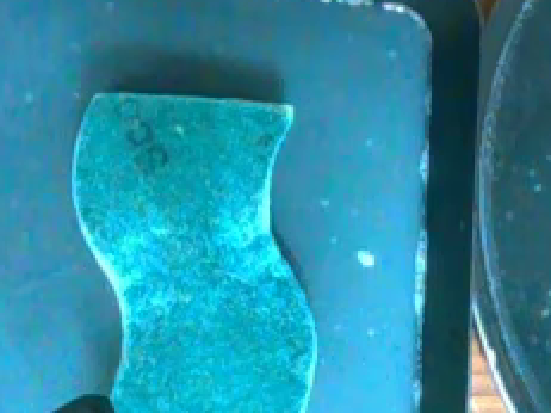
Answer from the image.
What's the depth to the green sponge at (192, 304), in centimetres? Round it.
Close to 28 cm.
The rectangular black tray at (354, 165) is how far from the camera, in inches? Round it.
Its depth is about 12 in.
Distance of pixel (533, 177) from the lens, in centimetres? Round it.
It's 31 cm away.
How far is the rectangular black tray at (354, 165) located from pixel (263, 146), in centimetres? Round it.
4 cm or so.
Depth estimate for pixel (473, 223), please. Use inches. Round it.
About 11 in from the camera.
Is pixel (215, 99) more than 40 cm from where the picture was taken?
no
